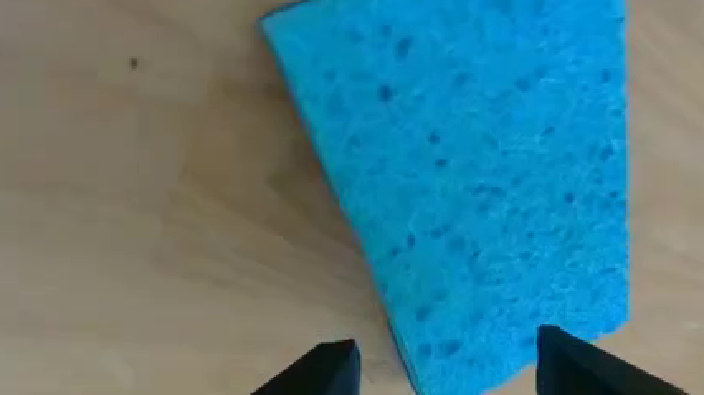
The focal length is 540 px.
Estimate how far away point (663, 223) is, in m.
0.154
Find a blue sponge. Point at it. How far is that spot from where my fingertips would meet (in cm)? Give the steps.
Where the fingertips would meet: at (442, 347), depth ~ 11.0 cm
Blue sponge: at (451, 58), depth ~ 8.9 cm
Forward = object depth - fingertip depth = 8.9 - 11.0 = -2.1 cm
Right of the fingertips ~ 0.0 cm
Down from the fingertips ~ -5.2 cm
Straight-line distance = sqrt(forward**2 + right**2 + down**2) = sqrt((-2.1)**2 + 0.0**2 + (-5.2)**2) = 5.6 cm
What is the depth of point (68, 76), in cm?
8.6
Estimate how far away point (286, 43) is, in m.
0.081
